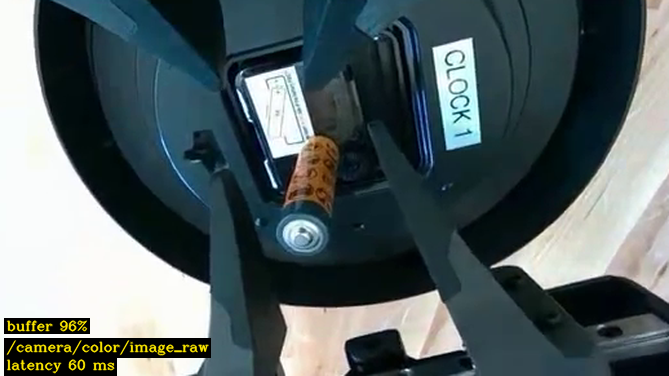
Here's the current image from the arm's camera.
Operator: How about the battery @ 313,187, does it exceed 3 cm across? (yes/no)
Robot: no
